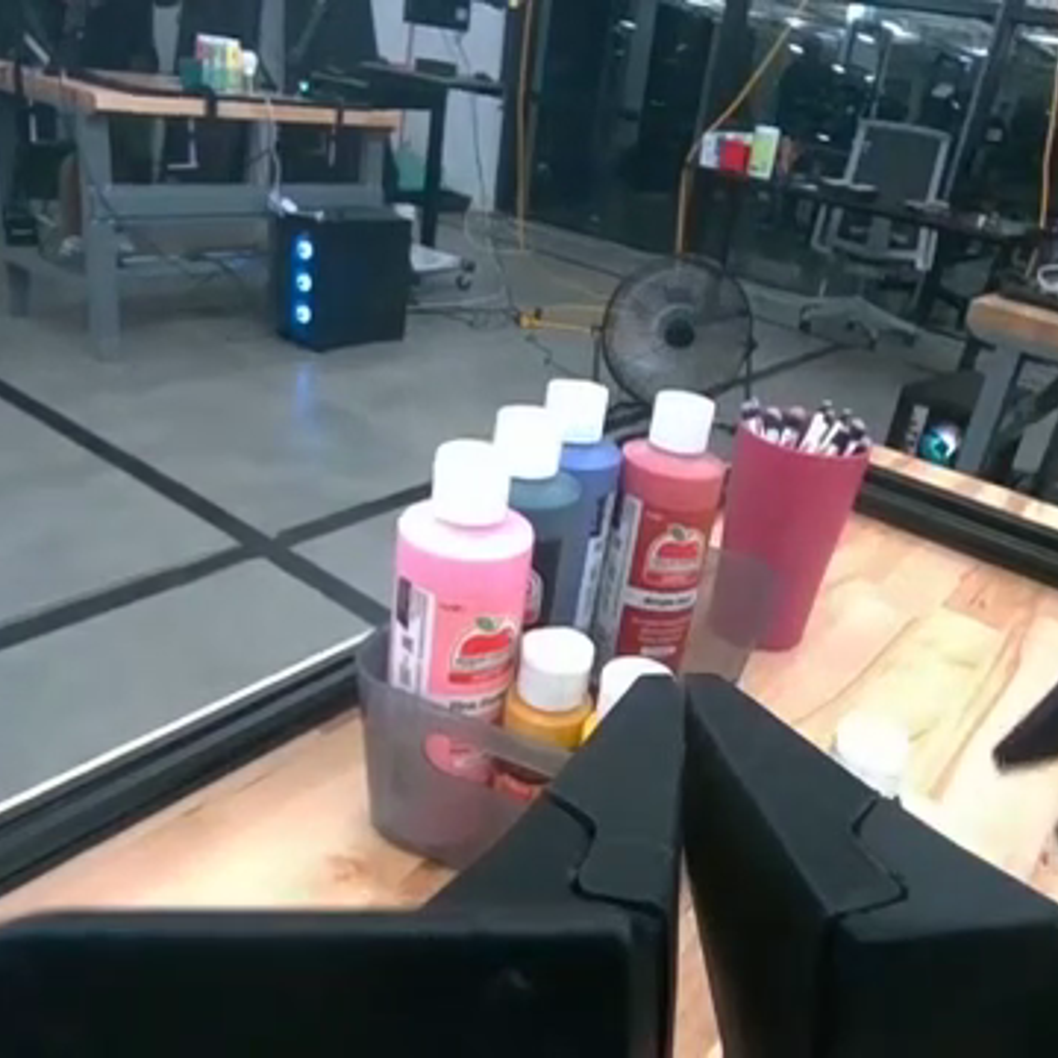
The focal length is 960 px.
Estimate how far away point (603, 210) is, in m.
5.120
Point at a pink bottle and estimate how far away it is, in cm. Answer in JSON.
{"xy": [462, 553], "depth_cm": 33.0}
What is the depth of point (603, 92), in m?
4.914
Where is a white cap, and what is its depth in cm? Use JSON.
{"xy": [559, 650], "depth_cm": 34.6}
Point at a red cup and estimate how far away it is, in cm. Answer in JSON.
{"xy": [794, 486], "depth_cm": 51.9}
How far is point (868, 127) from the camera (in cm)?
400.8
